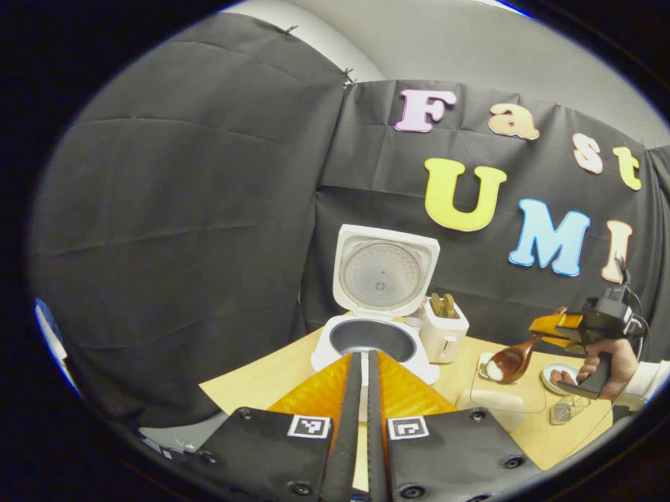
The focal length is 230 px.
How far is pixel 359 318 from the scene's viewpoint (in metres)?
0.60

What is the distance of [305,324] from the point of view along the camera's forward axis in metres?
1.24

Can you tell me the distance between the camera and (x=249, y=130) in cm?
74.6

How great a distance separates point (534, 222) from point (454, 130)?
59.0 cm

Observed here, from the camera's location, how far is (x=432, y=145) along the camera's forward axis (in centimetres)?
86.8

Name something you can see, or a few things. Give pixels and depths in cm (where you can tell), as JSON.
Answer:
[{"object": "table", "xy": [253, 377], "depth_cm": 49.0}, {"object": "spoon", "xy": [514, 359]}, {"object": "toaster", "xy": [444, 331], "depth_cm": 57.1}, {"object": "cooker", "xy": [376, 336], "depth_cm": 59.3}]

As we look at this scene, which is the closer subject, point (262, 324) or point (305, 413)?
point (305, 413)

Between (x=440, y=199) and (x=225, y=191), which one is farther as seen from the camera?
(x=440, y=199)

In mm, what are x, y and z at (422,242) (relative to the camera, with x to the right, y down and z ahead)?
(204, -25, 505)

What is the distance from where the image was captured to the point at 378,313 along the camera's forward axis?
0.61m

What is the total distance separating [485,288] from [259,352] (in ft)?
3.70

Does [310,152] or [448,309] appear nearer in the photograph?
[448,309]

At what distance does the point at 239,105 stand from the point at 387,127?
72.1cm

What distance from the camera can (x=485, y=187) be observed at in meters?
0.75

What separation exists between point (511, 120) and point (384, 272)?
1.00 meters

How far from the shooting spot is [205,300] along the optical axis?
2.561 feet

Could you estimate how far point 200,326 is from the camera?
763mm

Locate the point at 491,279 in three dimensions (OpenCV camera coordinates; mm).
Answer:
(650, 136, 782)
